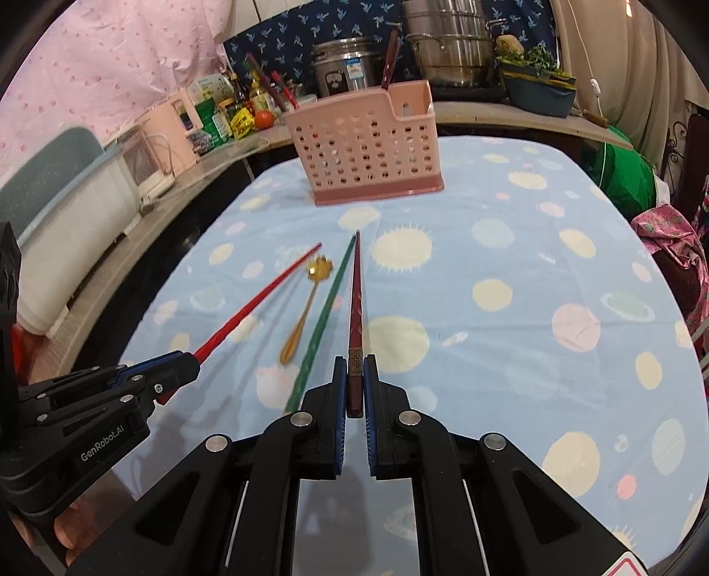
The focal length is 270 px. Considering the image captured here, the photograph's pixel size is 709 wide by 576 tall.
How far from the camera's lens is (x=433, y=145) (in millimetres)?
291

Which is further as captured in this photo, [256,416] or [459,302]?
[459,302]

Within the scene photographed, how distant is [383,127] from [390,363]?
26.2cm

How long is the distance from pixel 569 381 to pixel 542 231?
17.0 cm

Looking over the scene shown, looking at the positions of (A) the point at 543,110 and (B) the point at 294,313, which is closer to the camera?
(B) the point at 294,313

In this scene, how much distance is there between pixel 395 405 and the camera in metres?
0.084

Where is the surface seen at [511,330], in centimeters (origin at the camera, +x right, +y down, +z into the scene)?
(11.8, 2.5, 18.4)

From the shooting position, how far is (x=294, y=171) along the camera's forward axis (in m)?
0.519

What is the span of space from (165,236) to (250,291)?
1.521 ft

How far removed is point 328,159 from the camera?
322 mm

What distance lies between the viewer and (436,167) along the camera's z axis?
314 millimetres

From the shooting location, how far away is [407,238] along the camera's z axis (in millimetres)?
281

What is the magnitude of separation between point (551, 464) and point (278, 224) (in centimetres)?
40.5

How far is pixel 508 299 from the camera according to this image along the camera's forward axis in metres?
0.203

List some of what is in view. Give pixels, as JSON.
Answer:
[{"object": "dark maroon chopstick", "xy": [356, 301]}]

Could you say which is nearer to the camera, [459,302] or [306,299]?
[459,302]

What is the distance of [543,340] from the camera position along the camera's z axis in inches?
6.71

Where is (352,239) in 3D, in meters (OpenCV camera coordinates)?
(-0.004, -0.065, 0.301)
